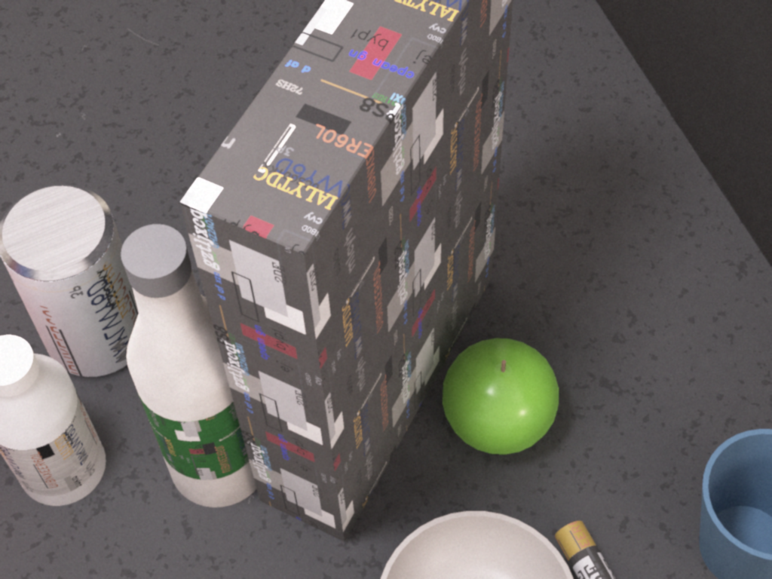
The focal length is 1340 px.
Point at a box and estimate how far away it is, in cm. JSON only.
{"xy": [352, 238], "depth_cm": 57.3}
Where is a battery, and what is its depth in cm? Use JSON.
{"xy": [583, 552], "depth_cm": 75.9}
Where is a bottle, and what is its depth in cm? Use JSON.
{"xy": [183, 372], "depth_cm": 67.0}
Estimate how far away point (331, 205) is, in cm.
53.6
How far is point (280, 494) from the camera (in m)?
0.77
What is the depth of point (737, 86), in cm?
105.4
